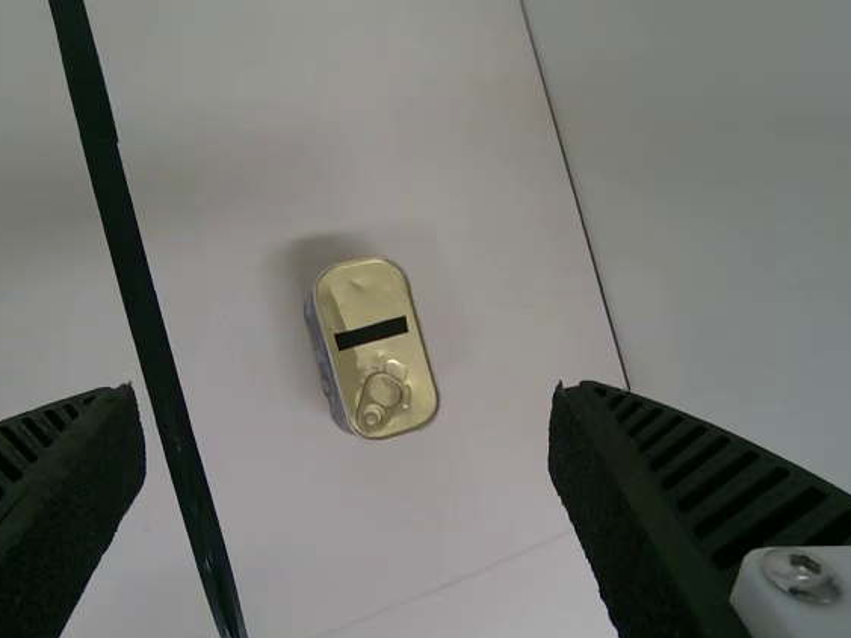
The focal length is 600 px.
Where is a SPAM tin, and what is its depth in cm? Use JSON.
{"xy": [377, 348], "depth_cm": 33.3}
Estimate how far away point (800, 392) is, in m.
0.323
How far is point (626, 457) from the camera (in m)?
0.089
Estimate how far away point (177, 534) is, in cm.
33.2
